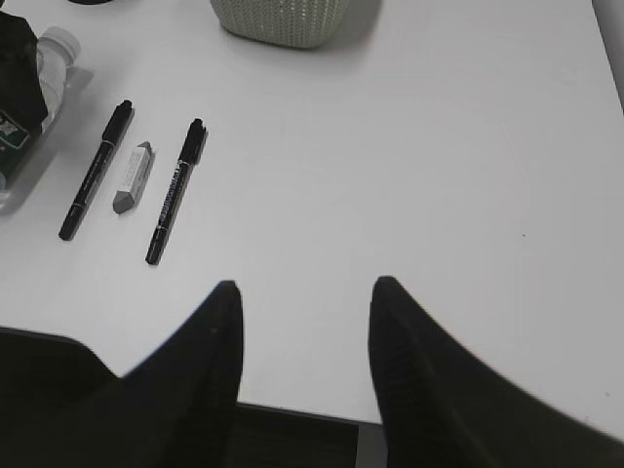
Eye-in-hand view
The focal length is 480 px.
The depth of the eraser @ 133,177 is 15 in.
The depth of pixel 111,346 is 13 in.
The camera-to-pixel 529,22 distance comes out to 21 in.
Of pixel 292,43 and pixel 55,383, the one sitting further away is pixel 292,43.
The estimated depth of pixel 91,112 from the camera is 17 in.
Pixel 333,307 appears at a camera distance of 14 in.
